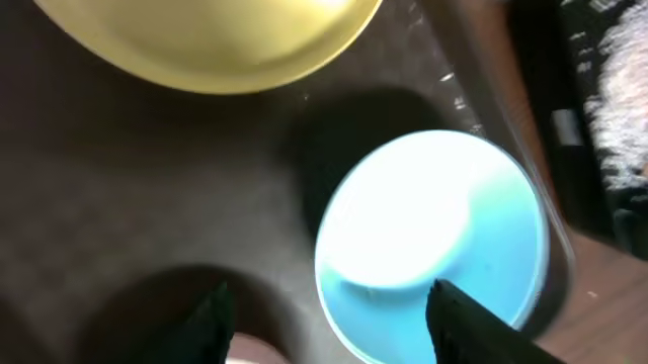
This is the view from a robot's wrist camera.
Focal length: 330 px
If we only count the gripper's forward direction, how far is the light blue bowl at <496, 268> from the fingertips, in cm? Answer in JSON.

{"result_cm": 8}

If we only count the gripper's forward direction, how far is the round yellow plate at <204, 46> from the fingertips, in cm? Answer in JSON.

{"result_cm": 11}

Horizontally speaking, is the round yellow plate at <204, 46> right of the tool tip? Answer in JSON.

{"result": false}

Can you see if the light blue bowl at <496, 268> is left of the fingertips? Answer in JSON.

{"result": false}

